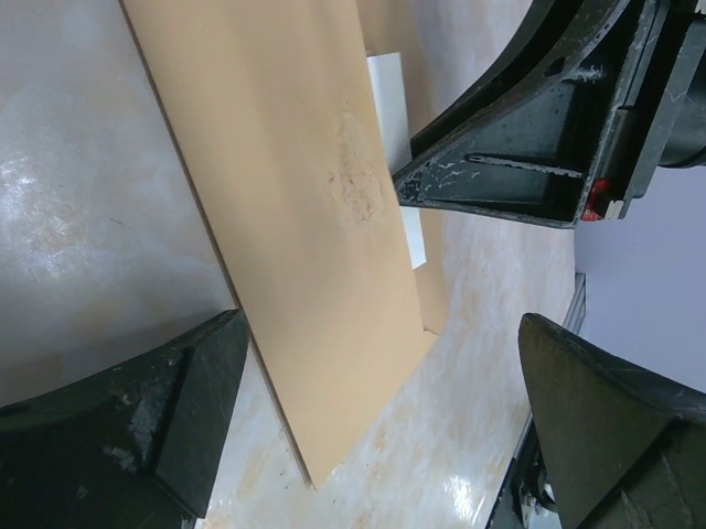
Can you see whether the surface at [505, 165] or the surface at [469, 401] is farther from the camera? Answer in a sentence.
The surface at [469, 401] is more distant.
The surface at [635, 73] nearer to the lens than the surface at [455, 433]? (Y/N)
Y
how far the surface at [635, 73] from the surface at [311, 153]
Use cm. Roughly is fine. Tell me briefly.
Estimated: 12 cm.
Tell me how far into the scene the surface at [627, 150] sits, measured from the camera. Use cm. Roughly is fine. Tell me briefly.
19 cm or so.
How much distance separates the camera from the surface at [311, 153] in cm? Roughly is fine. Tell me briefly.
Approximately 18 cm.
